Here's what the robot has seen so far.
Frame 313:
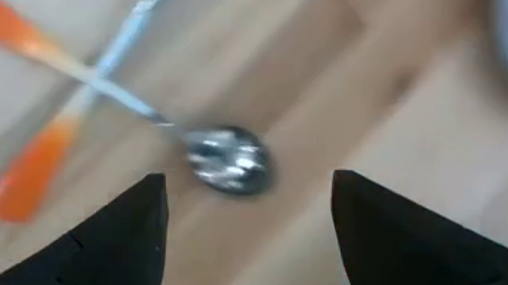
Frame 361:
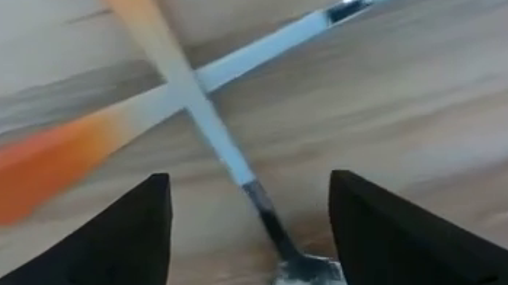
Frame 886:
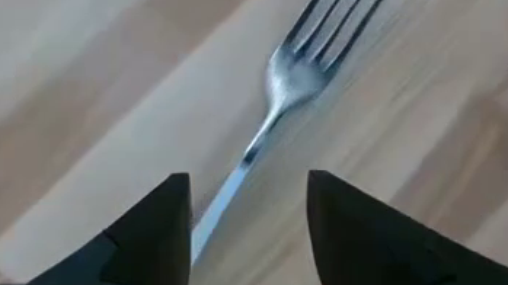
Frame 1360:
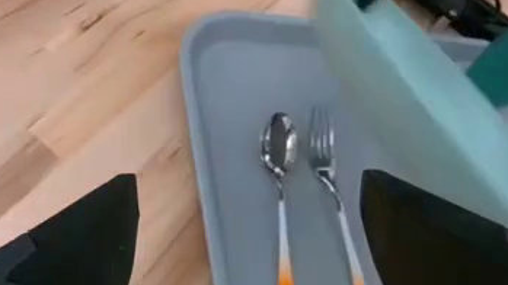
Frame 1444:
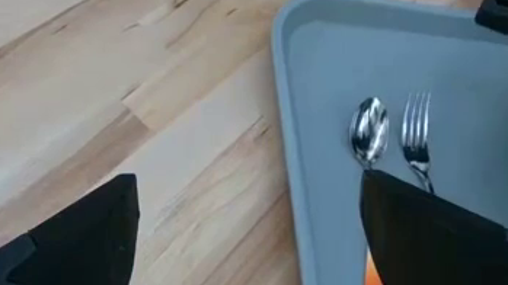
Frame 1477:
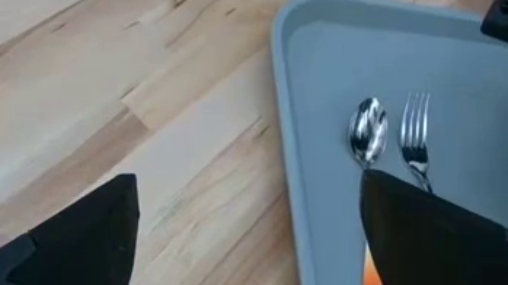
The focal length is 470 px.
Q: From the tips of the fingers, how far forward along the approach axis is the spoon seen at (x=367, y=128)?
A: roughly 26.4 cm
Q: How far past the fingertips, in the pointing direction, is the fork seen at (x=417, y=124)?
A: roughly 29.6 cm
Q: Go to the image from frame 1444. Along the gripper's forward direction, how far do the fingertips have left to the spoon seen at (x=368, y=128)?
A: roughly 26.4 cm
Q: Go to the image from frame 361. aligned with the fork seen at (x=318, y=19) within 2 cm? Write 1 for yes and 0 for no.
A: 0
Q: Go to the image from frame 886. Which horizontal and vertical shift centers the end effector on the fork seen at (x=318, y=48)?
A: right: 3.6 cm, then up: 1.4 cm
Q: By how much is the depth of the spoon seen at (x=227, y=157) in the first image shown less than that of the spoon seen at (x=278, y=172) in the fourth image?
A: 16.5 cm
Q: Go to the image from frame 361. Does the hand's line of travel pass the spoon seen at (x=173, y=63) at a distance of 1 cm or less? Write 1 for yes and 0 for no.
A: 0
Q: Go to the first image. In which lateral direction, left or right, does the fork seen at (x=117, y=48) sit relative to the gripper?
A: left
